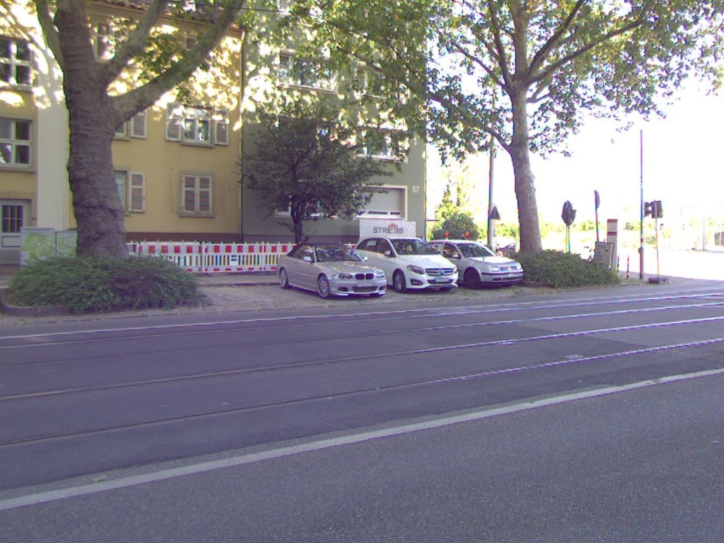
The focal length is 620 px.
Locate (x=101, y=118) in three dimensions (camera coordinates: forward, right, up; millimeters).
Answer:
(14426, -5926, 3364)

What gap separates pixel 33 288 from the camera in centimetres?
1282

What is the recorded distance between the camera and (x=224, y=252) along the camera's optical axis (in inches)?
850

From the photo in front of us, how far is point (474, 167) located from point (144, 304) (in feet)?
189

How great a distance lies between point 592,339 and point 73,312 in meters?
9.77

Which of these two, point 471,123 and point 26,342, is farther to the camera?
point 471,123

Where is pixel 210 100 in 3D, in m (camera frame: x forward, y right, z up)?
(27.37, -6.60, 7.21)

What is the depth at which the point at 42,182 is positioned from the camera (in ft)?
79.6

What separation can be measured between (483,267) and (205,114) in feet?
49.6

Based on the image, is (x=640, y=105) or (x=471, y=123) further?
(x=640, y=105)

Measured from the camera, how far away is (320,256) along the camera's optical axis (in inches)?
655

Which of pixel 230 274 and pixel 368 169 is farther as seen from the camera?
pixel 368 169

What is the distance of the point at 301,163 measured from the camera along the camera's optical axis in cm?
2914

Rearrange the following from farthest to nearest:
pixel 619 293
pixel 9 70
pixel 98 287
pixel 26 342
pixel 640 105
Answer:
pixel 640 105 → pixel 9 70 → pixel 619 293 → pixel 98 287 → pixel 26 342

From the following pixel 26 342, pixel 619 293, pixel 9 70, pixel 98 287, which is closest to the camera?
pixel 26 342

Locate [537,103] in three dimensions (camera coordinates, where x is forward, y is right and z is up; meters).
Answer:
(24.23, 6.99, 6.46)

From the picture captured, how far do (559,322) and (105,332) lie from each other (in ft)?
22.7

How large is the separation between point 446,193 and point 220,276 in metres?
48.0

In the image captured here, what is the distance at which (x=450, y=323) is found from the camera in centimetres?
997

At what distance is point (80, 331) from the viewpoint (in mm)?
9084

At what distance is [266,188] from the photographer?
25.7 m

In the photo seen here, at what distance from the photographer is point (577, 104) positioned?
2479 centimetres

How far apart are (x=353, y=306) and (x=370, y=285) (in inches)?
126
